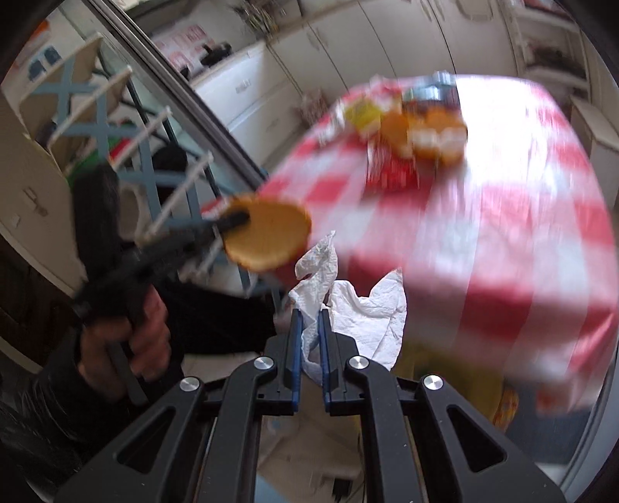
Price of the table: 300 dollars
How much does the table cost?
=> 300 dollars
Which one is closer to the lens, the spot at column 453, row 325 or the spot at column 192, row 274, in this image?
=> spot at column 453, row 325
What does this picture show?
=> A gripper holds a crumpled white piece of paper or cloth near a checked table in a kitchen, while a hand on the left holds another gripper with a round, orange-brown object at its tip.
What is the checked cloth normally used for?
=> It is used to cover and protect a table.
How far away from the viewer does the crumpled white napkin at column 364, row 310 sit in centimetres? No need to be exact.
=> 14
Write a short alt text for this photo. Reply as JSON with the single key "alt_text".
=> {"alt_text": "Black gripper jaws in front of a table with a red and white checked cloth, with a person holding a second gripper on the left"}
